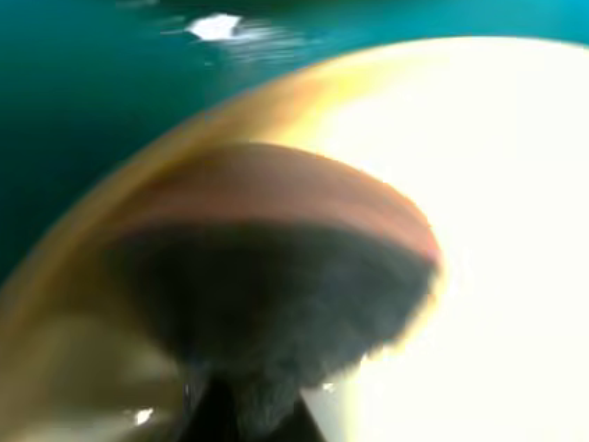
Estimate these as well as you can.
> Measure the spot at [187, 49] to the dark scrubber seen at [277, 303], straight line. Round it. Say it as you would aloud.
Five centimetres
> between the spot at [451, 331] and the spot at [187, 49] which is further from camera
The spot at [451, 331]
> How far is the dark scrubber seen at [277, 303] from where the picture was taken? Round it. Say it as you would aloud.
Nine centimetres
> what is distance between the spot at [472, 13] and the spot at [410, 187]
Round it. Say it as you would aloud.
Four centimetres
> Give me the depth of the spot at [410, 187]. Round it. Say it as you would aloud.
Ten centimetres
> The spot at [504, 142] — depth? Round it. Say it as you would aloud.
Ten centimetres
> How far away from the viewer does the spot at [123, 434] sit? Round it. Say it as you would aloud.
Nine centimetres
